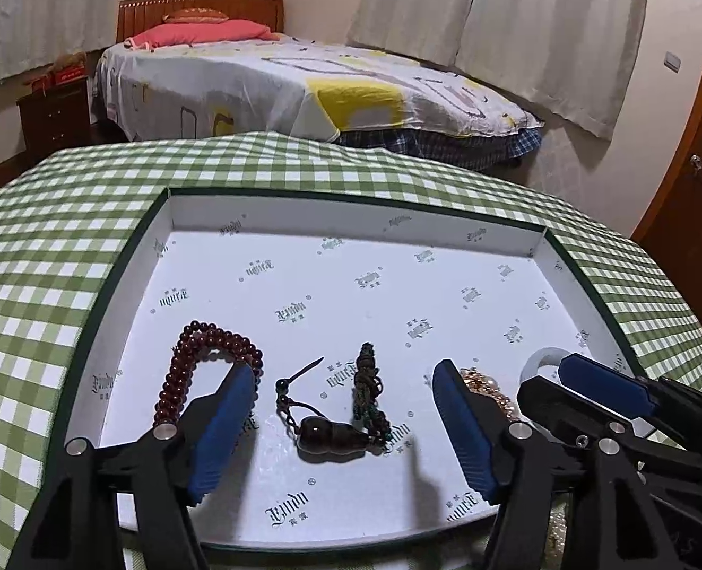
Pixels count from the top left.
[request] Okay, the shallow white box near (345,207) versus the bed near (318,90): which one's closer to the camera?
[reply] shallow white box
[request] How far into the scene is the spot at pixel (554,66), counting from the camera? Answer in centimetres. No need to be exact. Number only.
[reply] 102
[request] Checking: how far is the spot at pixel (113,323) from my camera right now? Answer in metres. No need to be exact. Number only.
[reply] 0.13
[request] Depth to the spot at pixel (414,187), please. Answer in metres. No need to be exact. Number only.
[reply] 0.31
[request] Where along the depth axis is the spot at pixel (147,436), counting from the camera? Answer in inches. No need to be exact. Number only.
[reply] 3
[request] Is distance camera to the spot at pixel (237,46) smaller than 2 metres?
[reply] yep
